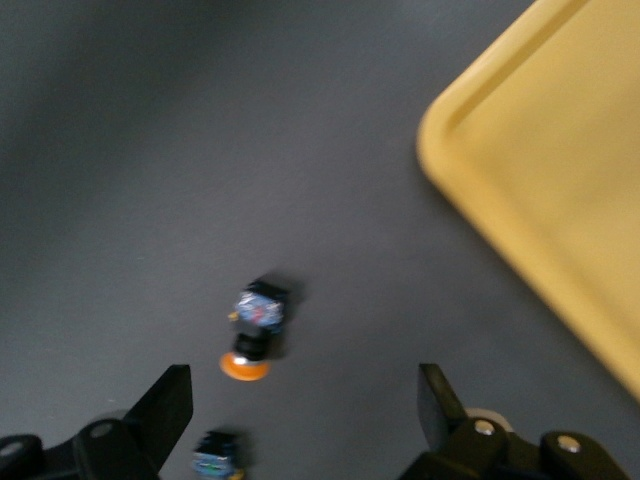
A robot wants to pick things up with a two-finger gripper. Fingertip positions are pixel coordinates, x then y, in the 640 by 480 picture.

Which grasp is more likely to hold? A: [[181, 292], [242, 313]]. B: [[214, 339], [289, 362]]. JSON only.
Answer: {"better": "B", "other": "finger_hits_object"}

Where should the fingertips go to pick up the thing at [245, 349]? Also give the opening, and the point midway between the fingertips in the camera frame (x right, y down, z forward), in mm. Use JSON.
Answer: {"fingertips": [[228, 316], [290, 338]], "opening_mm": 58, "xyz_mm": [-55, 75, 337]}

